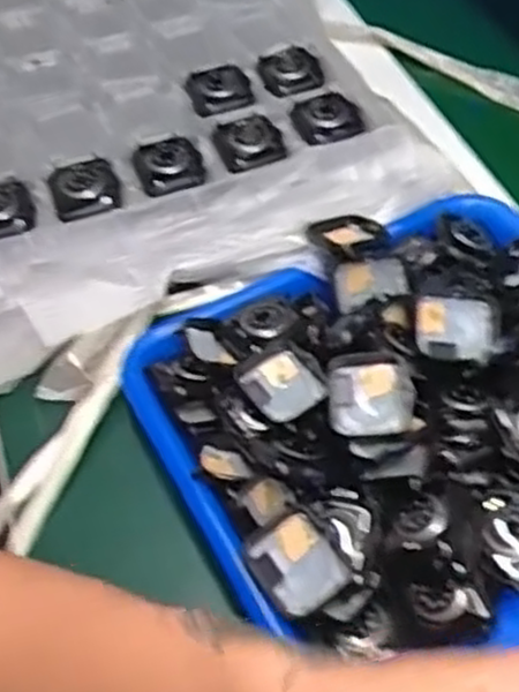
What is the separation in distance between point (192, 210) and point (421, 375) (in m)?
0.156

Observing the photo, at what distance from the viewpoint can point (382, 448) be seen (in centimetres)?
40.2

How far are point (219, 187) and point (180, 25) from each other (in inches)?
6.73

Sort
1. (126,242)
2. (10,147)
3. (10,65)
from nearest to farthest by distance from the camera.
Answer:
1. (126,242)
2. (10,147)
3. (10,65)

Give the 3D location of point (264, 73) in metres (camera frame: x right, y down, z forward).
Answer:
(0.003, -0.174, 0.557)

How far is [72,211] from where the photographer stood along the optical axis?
48.0cm

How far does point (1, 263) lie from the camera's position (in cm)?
47.5

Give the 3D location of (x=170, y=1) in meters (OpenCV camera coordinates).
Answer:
(-0.062, -0.241, 0.612)

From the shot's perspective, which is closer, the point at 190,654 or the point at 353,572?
the point at 190,654

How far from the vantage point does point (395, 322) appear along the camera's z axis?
1.516 ft

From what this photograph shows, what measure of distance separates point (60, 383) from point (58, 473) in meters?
0.052

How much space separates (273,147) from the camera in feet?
1.660

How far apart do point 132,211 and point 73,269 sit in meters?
0.045

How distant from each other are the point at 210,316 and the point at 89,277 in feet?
0.227

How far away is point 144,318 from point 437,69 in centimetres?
34.3

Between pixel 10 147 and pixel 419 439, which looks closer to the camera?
pixel 419 439

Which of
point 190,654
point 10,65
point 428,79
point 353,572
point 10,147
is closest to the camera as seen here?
point 190,654

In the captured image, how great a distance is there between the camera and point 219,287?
20.46 inches

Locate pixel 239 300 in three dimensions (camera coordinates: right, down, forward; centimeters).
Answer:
(-1.1, -2.5, 48.8)

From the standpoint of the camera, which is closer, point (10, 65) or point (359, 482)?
point (359, 482)

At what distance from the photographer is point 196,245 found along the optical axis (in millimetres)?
486

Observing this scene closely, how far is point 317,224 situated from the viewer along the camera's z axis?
19.88 inches

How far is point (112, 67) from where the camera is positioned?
22.52 inches
